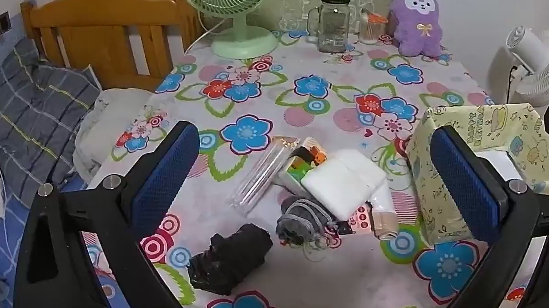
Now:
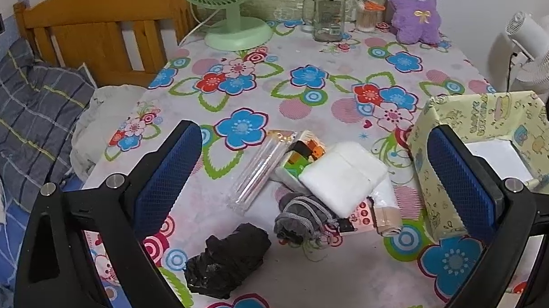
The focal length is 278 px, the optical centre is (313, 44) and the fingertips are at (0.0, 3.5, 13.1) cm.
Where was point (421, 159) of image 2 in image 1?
[419, 166]
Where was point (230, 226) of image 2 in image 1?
[233, 226]
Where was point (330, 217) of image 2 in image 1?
[330, 220]
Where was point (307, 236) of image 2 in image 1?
[307, 237]
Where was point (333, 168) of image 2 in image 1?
[334, 173]
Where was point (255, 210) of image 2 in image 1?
[258, 211]
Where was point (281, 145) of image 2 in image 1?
[285, 150]
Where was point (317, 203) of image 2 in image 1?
[318, 206]
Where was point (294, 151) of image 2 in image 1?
[297, 156]
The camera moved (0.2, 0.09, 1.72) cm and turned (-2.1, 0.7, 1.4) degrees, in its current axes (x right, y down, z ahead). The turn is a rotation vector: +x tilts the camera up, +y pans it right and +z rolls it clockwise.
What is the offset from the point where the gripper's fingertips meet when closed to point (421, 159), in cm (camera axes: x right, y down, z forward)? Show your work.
Same point in image 1: (419, 166)
Lens distortion: too large to triangulate
Depth by eye: about 30.3 cm
Right of the camera: about 13.3 cm
Down from the camera: about 14.2 cm
From the fingertips = (right, down, depth) - fingertips = (13.3, 14.2, 30.3) - (0.0, 3.5, 13.1) = (13.3, 10.7, 17.2) cm
Is that point where the fingertips would close? no
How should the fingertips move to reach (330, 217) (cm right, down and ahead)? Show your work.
Same point in image 1: (330, 220)
Lens distortion: too large to triangulate
Depth by eye: about 24.8 cm
Right of the camera: about 1.8 cm
Down from the camera: about 18.1 cm
From the fingertips = (right, down, depth) - fingertips = (1.8, 18.1, 24.8) - (0.0, 3.5, 13.1) = (1.8, 14.6, 11.7) cm
Is that point where the fingertips would close? no
